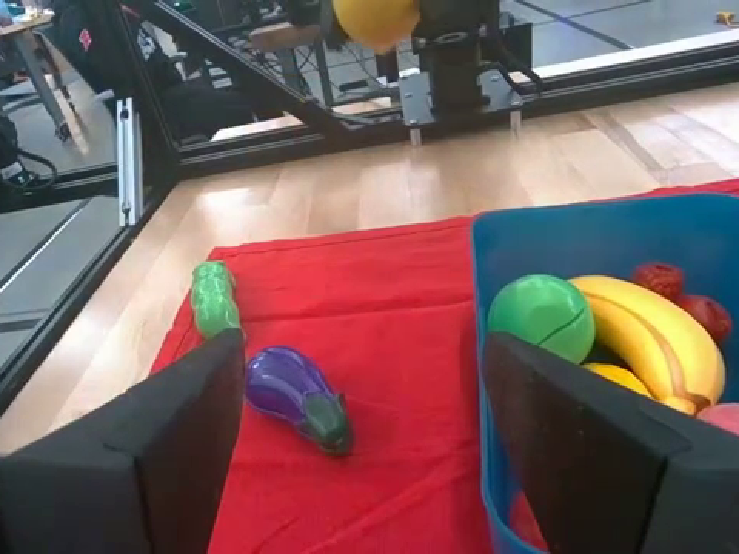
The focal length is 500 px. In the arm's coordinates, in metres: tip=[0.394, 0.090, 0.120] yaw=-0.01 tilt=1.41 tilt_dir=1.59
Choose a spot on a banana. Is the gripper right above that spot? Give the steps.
Banana: at (658, 333)
Where the gripper would land: below the image
Offset right in the image ≈ 0.122 m
Offset up in the image ≈ 0.092 m
Image right, in the arm's axes = (cos(yaw), sin(yaw)) = (cos(-0.01), sin(-0.01)) = (1.000, -0.010)
Image up, in the arm's axes = (-sin(yaw), cos(yaw)) = (0.010, 1.000)
Move = offset right × image right + offset up × image up = 0.122 × (1.000, -0.010) + 0.092 × (0.010, 1.000) = (0.123, 0.091) m
Target = tip + move = (0.394, 0.090) + (0.123, 0.091) = (0.517, 0.181) m
Length of the move = √(0.123² + 0.091²) = 0.153 m
Lined up (within 0.02 m)? 0.153 ≥ 0.02, so no
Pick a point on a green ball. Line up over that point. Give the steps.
Green ball: at (541, 314)
Where the gripper would land: below the image
Offset right in the image ≈ 0.074 m
Offset up in the image ≈ 0.103 m
Image right, in the arm's axes = (cos(yaw), sin(yaw)) = (cos(-0.01), sin(-0.01)) = (1.000, -0.010)
Image up, in the arm's axes = (-sin(yaw), cos(yaw)) = (0.010, 1.000)
Move = offset right × image right + offset up × image up = 0.074 × (1.000, -0.010) + 0.103 × (0.010, 1.000) = (0.075, 0.102) m
Target = tip + move = (0.394, 0.090) + (0.075, 0.102) = (0.469, 0.192) m
Length of the move = √(0.075² + 0.102²) = 0.127 m
Lined up before moving (within 0.02 m)? 0.127 ≥ 0.02, so no
